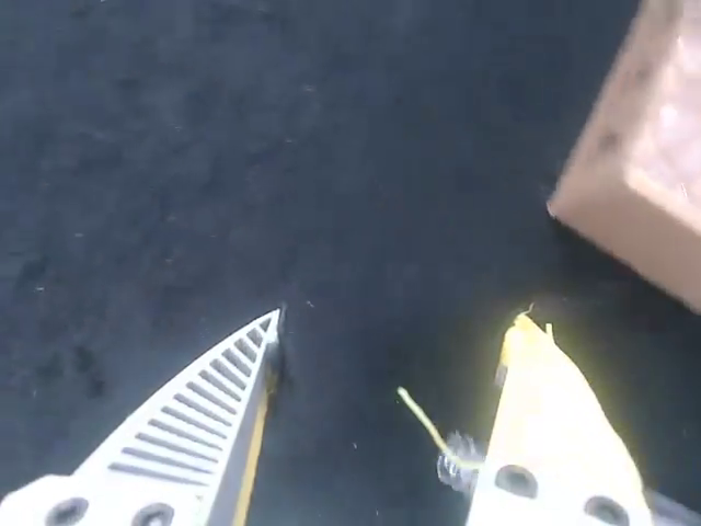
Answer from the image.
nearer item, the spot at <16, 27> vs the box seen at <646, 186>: the box seen at <646, 186>
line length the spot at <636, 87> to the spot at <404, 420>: 176 millimeters
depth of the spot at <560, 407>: 95 millimeters
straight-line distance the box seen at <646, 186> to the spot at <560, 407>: 124 millimeters
